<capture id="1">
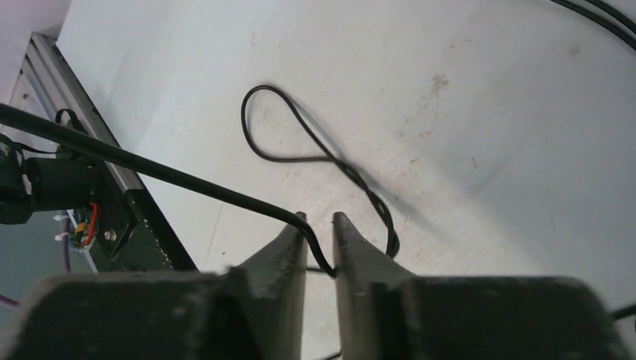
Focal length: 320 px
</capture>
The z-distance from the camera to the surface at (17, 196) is 323 millimetres.
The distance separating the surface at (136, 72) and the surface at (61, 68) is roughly 216 millimetres.
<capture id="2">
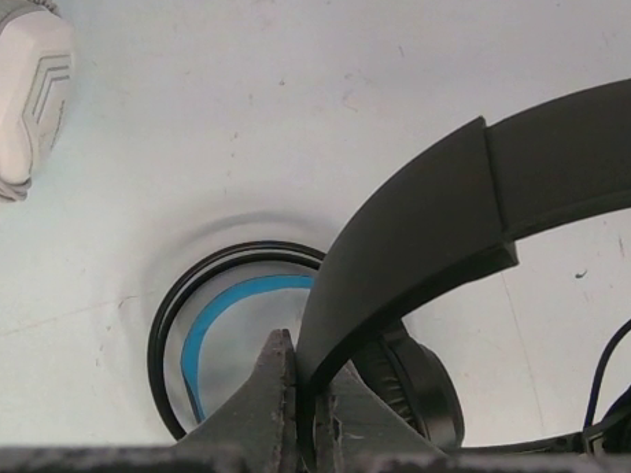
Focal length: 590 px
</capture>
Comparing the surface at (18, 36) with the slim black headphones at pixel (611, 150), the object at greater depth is the surface at (18, 36).
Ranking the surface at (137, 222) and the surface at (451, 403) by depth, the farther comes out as the surface at (137, 222).
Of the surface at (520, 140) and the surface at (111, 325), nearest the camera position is the surface at (520, 140).
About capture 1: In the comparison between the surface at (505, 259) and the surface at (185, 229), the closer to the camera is the surface at (505, 259).
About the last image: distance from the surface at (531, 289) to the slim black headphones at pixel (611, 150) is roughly 441 millimetres
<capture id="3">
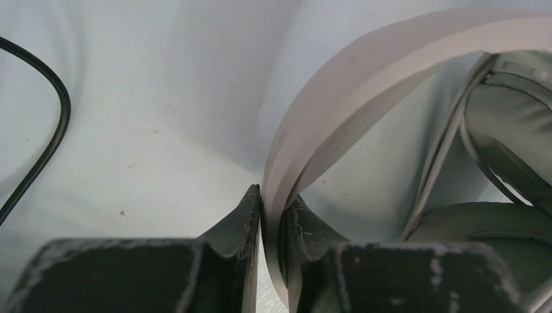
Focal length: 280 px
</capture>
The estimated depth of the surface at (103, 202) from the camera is 145 millimetres.
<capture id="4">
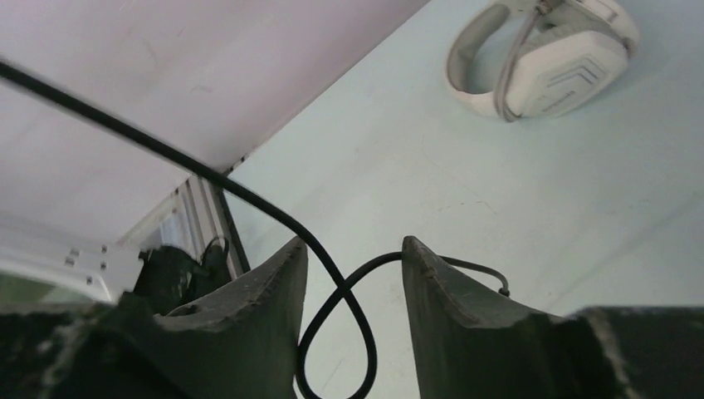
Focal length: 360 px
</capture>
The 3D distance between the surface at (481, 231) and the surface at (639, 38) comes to 296 millimetres.
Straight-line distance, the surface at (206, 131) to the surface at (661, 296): 705 millimetres.
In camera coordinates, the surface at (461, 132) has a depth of 474 millimetres.
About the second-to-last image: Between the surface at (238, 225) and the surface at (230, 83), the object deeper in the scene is the surface at (230, 83).
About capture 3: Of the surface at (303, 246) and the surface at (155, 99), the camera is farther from the surface at (155, 99).
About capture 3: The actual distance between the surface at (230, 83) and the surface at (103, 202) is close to 90 millimetres.
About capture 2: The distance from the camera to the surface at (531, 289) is 488 millimetres.
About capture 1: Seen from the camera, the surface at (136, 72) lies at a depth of 377 millimetres.
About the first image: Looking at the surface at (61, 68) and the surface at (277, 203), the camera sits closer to the surface at (277, 203).
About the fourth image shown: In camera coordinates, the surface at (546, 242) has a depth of 363 millimetres.
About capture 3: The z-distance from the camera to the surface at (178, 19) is 128 millimetres.
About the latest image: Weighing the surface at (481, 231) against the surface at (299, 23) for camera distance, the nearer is the surface at (481, 231).
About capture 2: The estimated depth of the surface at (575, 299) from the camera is 493 millimetres.
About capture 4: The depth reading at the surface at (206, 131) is 688 millimetres.
